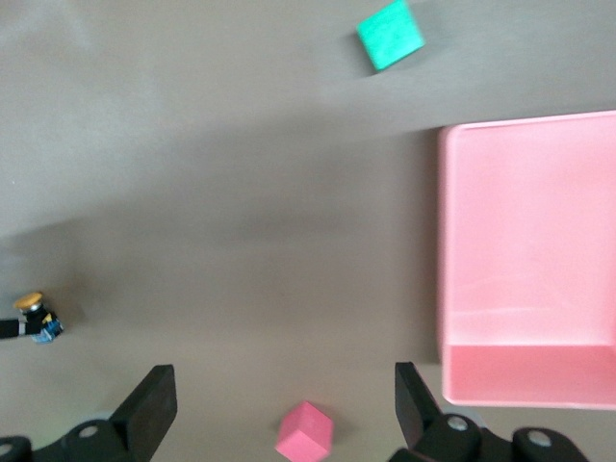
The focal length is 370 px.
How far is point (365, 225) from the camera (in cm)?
49.0
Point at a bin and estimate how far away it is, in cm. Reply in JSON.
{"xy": [528, 260], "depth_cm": 47.0}
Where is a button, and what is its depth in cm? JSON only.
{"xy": [34, 318], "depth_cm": 57.7}
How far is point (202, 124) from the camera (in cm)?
47.7
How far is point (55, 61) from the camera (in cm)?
47.7
